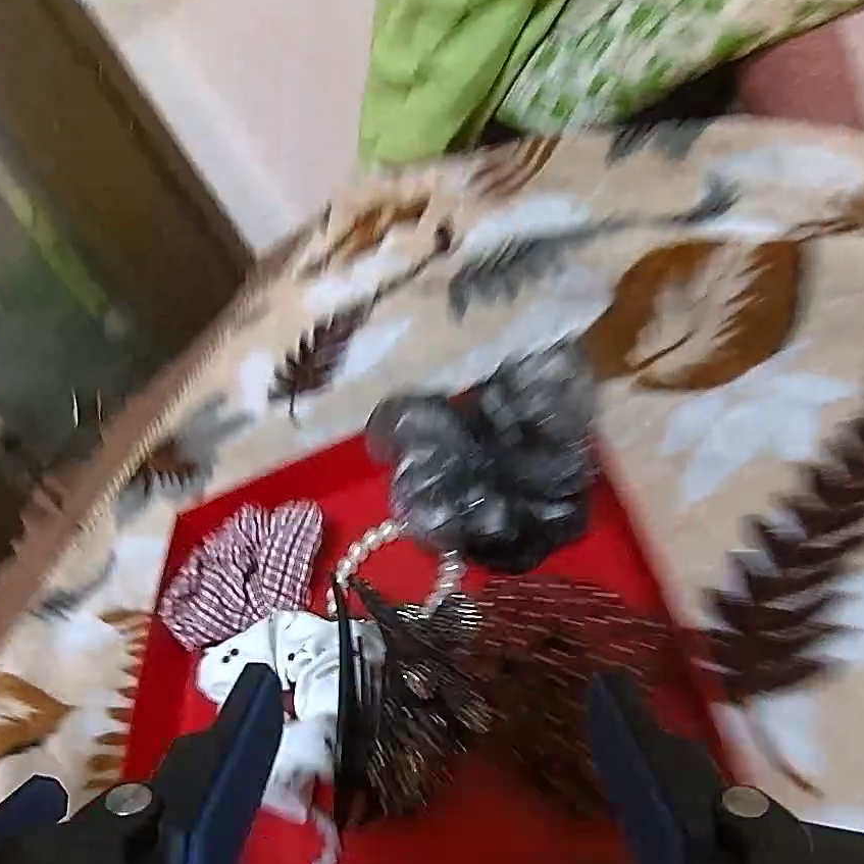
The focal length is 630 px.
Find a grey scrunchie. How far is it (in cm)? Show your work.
Pixel: (497, 461)
Edges: (393, 506), (594, 438)
Span in pixels = √((594 − 393)² + (506 − 438)²) = 212 px
Actual span ≈ 8.7 cm
Depth = focal length × actual span / span in pixels = 630 × 8.7 / 212 = 25.9 cm
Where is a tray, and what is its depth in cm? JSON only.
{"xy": [508, 849], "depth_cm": 18.7}
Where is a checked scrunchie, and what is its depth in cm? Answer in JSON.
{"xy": [251, 563], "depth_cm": 29.9}
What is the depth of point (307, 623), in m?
0.255
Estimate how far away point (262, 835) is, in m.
0.221
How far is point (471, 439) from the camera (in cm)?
25.9
